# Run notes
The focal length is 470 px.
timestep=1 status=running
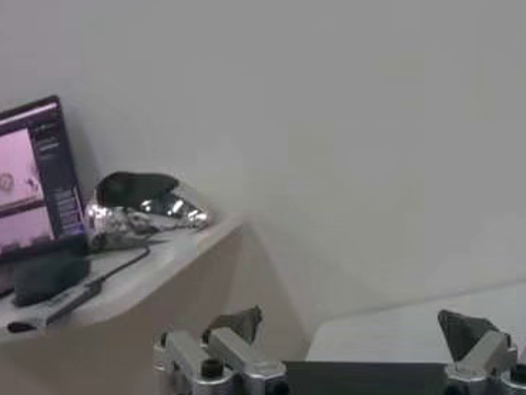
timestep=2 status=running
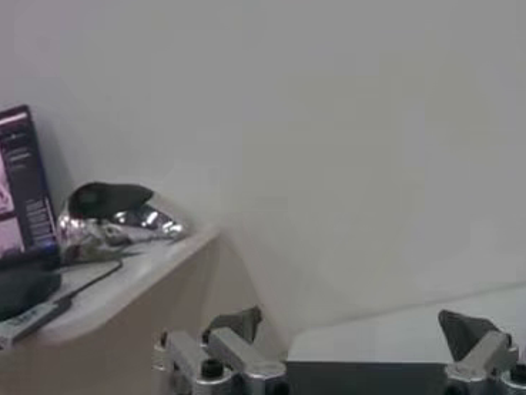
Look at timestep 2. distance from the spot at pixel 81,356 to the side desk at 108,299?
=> About 480 mm
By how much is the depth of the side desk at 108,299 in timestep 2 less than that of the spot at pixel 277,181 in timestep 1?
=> 258 mm
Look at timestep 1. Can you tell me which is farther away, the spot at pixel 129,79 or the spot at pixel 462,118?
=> The spot at pixel 129,79
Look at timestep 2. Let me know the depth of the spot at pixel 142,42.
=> About 748 mm
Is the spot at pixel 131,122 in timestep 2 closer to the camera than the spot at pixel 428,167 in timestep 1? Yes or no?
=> No
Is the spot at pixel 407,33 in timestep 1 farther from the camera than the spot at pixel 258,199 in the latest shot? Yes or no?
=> No
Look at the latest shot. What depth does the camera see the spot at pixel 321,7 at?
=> About 666 mm
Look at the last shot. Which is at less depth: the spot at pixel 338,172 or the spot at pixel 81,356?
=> The spot at pixel 338,172
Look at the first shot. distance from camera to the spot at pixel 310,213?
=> About 739 mm
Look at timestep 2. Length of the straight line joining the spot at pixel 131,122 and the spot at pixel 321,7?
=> About 343 mm
